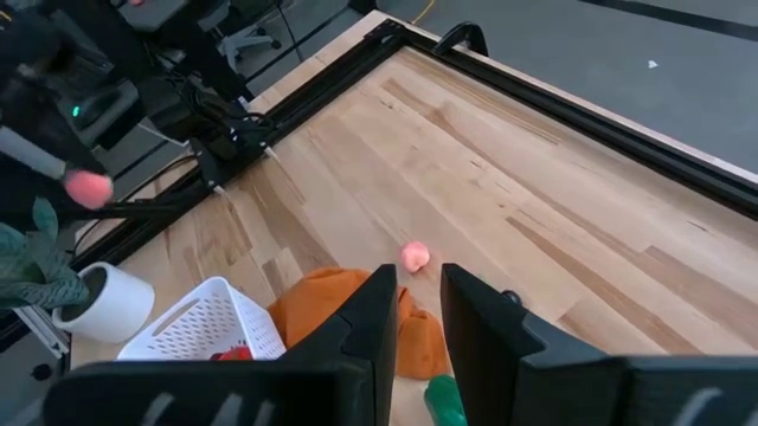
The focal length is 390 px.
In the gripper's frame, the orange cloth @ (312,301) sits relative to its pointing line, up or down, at 179mm down.
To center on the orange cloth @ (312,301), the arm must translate left.
